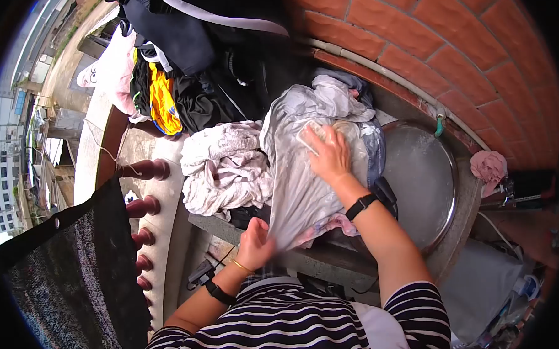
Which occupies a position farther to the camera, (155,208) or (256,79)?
(155,208)

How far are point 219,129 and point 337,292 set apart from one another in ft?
2.012

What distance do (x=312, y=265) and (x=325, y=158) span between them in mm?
272

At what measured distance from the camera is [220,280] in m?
0.347

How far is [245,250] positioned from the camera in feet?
1.295

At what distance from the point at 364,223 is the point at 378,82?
0.359 meters

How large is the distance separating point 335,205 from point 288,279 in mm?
244

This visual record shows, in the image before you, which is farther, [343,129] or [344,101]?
[343,129]

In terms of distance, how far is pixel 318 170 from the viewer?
46.2 centimetres

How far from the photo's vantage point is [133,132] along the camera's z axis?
429.3 cm

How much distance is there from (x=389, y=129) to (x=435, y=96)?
0.597 feet

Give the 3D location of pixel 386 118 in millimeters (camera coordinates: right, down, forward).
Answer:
(380, -198, 589)

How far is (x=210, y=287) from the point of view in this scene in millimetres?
336

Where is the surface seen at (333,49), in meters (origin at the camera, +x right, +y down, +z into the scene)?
(0.136, -0.316, 0.398)

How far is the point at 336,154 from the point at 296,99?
6.54 inches

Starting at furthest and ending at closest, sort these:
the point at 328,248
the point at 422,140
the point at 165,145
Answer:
the point at 165,145 > the point at 328,248 > the point at 422,140

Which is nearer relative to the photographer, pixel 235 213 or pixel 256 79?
pixel 256 79

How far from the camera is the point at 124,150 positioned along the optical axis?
169.77 inches

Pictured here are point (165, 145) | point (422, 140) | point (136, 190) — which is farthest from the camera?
point (136, 190)

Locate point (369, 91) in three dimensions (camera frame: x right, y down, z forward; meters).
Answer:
(0.267, -0.246, 0.492)

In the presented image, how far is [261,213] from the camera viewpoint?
1.578ft

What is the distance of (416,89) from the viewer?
376 millimetres

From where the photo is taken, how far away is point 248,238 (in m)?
0.403
